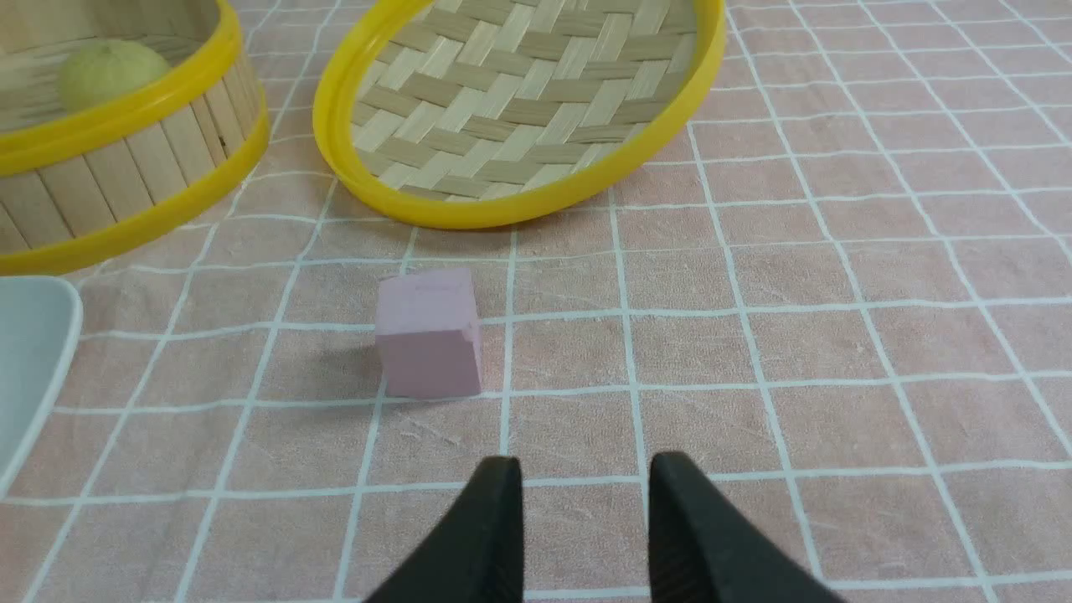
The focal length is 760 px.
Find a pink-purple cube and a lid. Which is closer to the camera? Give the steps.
Pink-purple cube: pixel (430, 332), depth ≈ 26.1 cm
Lid: pixel (519, 100), depth ≈ 41.2 cm
Compare the depths: 26.1 < 41.2
Answer: pink-purple cube
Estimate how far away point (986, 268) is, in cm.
31.7
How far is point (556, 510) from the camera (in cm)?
24.4
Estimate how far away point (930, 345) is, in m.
0.287
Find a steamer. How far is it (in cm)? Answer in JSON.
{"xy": [126, 185], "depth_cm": 35.1}
